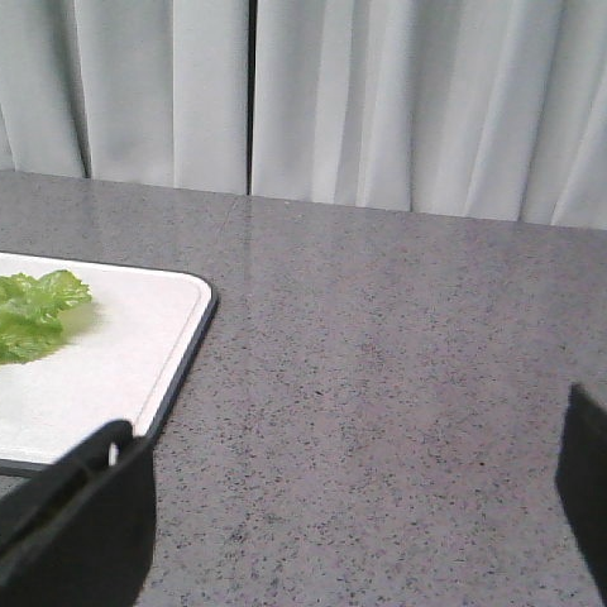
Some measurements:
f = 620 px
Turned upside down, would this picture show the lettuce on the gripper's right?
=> yes
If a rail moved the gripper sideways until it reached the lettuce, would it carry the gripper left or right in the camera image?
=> left
